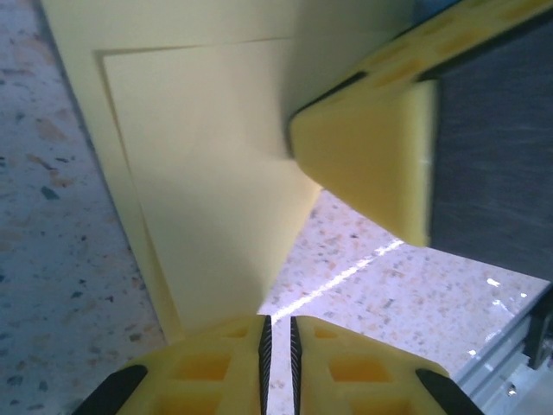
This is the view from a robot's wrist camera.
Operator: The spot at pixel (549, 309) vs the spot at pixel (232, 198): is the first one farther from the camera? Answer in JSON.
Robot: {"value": true}
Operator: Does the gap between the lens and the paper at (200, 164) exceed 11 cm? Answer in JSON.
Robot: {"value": false}
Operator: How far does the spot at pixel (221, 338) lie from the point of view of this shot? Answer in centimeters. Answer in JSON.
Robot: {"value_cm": 7}
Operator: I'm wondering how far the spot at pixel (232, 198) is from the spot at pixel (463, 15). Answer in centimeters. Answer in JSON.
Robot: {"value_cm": 7}
